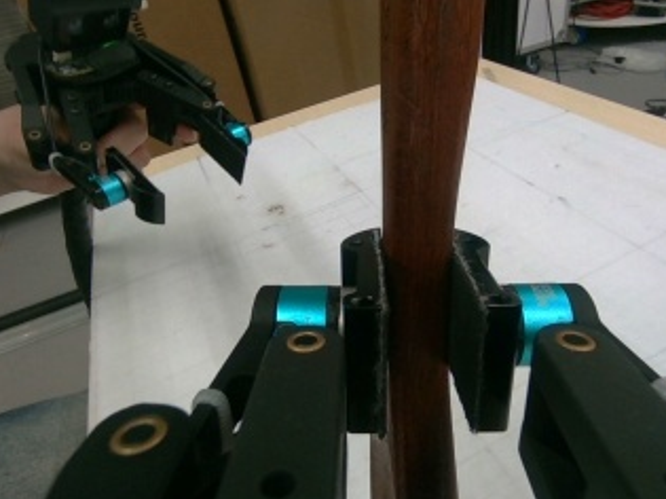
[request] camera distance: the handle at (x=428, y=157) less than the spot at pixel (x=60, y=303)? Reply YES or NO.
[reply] YES.
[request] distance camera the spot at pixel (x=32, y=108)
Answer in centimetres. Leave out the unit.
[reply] 24.8
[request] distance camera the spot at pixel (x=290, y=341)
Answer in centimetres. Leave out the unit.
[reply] 6.8
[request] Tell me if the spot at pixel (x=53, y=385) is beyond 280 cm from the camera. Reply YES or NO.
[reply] NO.
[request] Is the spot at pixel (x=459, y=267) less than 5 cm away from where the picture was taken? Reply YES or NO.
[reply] NO.
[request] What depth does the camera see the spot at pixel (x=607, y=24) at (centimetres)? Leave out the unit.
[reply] 229.1
